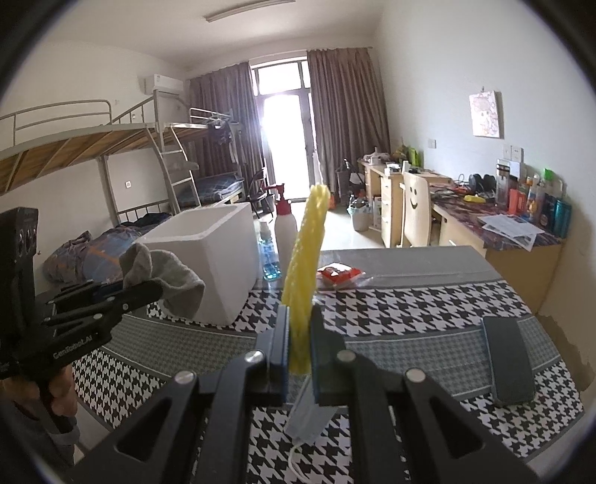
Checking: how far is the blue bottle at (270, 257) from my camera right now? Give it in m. Around 0.457 m.
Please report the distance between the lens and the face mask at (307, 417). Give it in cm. About 17.9 cm from the camera.
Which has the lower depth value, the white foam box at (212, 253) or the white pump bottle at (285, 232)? Looks like the white foam box.
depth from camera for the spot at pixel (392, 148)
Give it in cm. The camera is 309.5 cm from the spot at pixel (392, 148).
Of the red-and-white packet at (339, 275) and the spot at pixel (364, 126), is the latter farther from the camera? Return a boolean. true
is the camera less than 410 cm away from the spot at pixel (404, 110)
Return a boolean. true
